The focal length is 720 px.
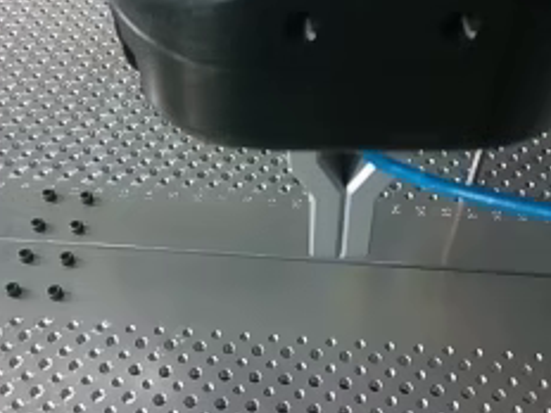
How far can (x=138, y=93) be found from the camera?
66.3 centimetres

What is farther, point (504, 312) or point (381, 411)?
point (504, 312)

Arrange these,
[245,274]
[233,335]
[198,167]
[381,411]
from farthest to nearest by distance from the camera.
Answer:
[198,167] → [245,274] → [233,335] → [381,411]

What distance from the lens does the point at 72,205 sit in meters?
0.575

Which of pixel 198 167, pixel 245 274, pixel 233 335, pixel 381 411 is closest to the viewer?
pixel 381 411

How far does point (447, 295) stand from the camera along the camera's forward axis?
0.523 meters

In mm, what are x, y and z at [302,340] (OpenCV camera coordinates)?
(19, 93, 499)

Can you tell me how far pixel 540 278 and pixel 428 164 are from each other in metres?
0.134

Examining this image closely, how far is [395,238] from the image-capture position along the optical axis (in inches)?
21.90

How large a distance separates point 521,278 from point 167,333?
26.1 centimetres

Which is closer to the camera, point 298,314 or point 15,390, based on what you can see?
point 15,390

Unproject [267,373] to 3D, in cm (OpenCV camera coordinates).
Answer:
(-0.6, 11.2, 48.2)

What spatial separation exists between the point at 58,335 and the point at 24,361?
27 millimetres

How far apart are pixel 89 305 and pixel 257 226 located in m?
0.139

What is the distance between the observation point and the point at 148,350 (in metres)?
0.493

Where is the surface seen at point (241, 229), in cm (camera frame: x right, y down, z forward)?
(-2.7, 1.8, 56.1)

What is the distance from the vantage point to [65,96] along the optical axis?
0.659 meters

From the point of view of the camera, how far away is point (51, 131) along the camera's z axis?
63.0 cm

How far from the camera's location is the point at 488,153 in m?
0.616

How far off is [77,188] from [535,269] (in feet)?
1.193

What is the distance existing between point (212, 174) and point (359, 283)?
0.516 feet

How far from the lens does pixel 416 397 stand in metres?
0.472
